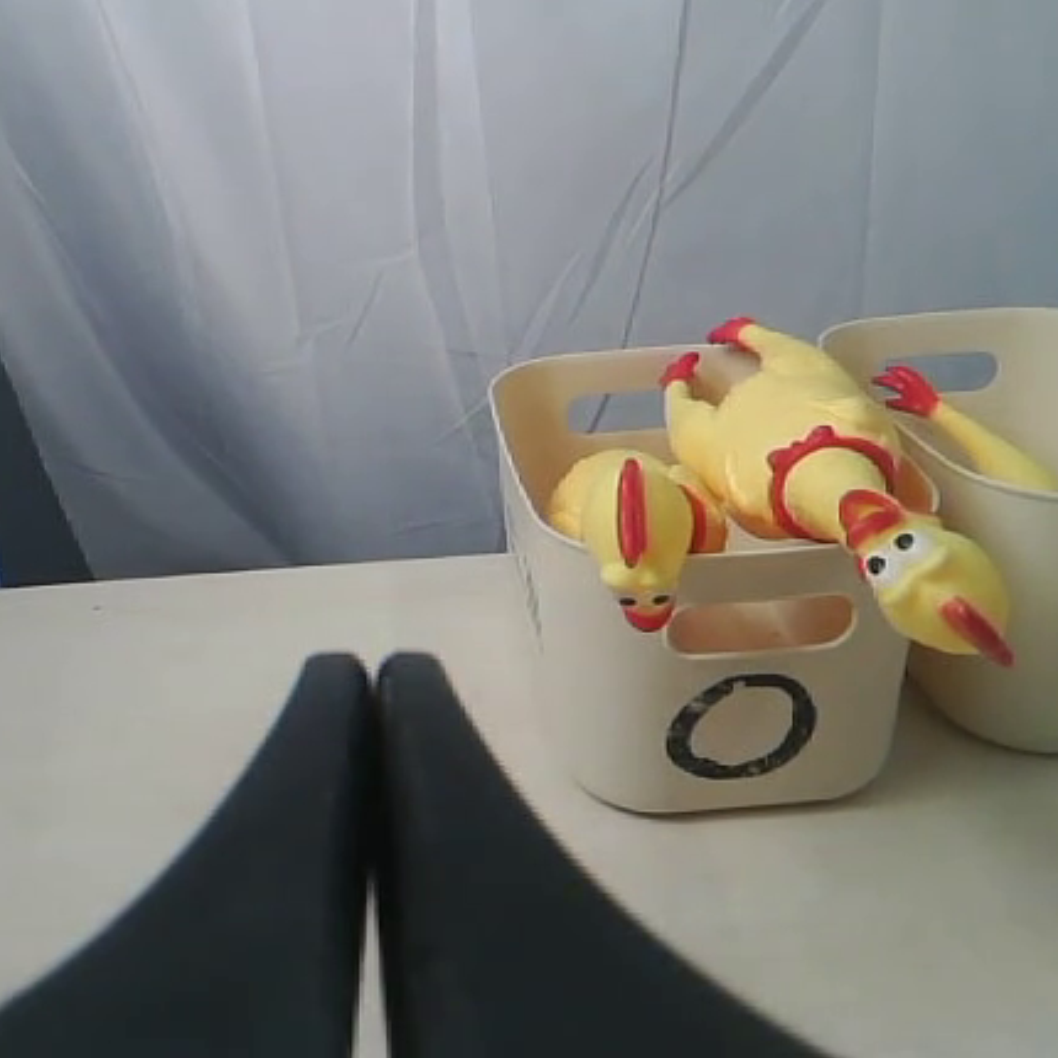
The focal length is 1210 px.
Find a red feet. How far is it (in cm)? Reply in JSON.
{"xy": [916, 397], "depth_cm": 69.8}
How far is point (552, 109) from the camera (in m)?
0.832
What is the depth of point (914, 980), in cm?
47.6
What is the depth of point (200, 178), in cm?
87.6
